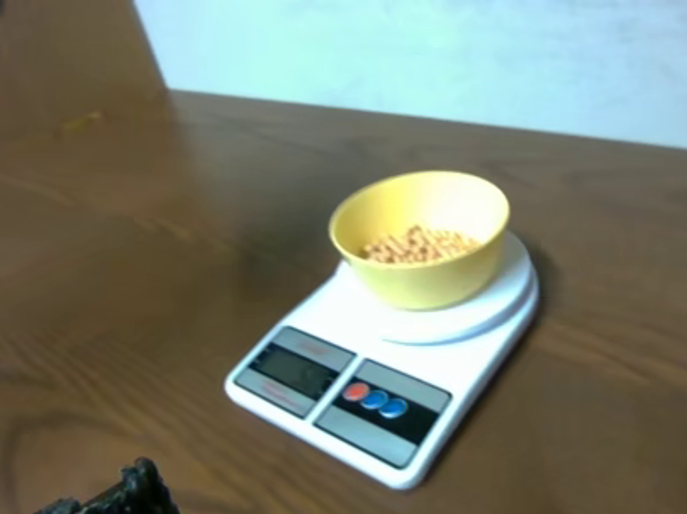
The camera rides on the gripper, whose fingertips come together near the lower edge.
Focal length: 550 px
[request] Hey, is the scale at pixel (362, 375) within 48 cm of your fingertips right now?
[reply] Yes.
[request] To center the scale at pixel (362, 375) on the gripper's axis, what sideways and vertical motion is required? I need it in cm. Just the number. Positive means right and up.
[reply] (-4, -12)
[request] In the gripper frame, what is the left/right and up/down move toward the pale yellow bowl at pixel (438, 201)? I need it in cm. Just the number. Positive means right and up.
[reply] (1, -3)
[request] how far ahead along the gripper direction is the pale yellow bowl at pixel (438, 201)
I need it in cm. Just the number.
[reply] 34
